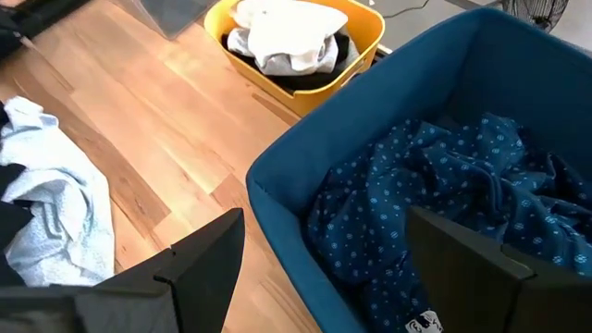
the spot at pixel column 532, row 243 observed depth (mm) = 183
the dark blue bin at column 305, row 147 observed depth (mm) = 259
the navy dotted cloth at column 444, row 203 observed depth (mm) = 237
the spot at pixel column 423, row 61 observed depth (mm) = 285
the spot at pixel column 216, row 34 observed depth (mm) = 399
